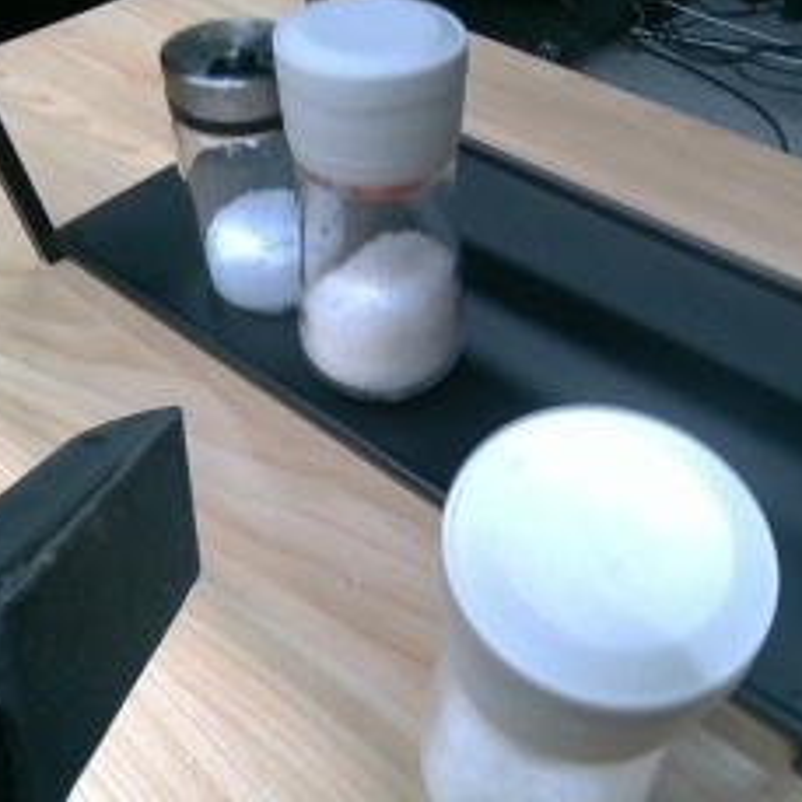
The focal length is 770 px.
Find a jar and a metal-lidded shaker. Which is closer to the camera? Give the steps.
Jar: pixel (597, 607), depth ≈ 11.5 cm
Metal-lidded shaker: pixel (229, 162), depth ≈ 26.7 cm
Compare the depths: 11.5 < 26.7
Closer: jar
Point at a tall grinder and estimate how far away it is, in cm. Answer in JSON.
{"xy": [369, 201], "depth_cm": 22.6}
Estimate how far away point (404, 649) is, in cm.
23.7
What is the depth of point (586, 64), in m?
1.913
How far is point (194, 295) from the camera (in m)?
0.324
